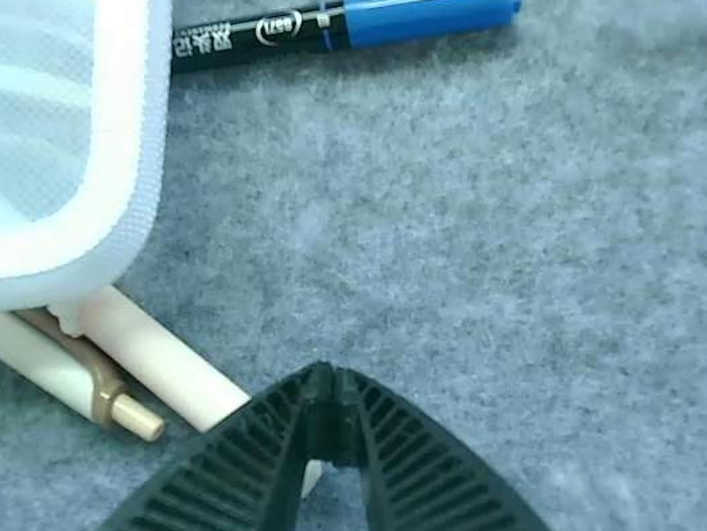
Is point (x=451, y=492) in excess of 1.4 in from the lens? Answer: Yes
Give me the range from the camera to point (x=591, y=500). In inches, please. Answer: 4.9 in
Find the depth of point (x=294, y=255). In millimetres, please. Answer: 144 mm
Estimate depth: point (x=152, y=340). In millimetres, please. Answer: 135 mm
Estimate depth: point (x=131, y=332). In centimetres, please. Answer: 13.6 cm
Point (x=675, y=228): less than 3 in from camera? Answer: No
